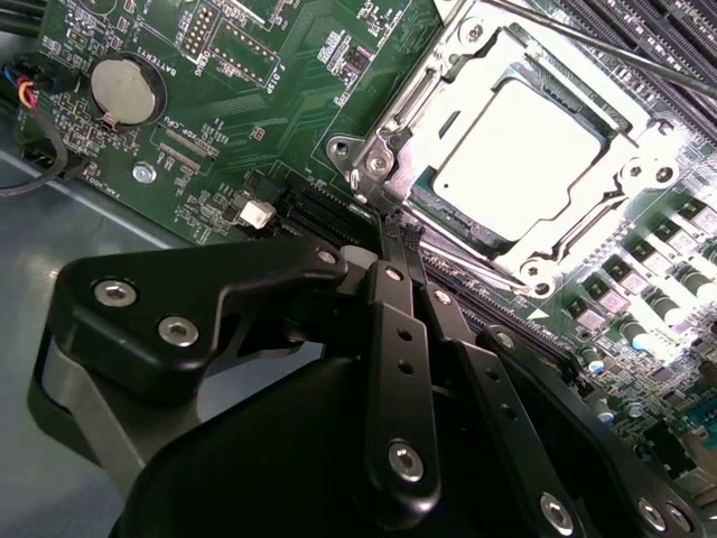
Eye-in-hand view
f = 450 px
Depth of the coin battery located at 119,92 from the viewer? 5.4 inches
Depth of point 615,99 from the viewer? 5.4 inches
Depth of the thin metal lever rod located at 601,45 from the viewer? 5.0 inches
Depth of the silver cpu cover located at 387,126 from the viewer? 5.5 inches
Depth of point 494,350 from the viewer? 4.6 inches
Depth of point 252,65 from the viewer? 5.4 inches
